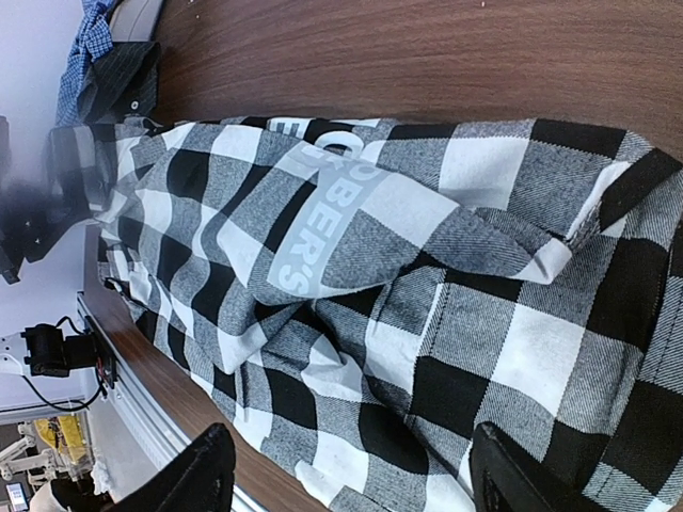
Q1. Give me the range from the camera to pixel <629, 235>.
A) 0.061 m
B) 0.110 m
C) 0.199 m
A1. B

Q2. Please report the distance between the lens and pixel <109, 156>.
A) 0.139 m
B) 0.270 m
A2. B

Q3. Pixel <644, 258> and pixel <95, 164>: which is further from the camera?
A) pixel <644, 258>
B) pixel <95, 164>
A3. B

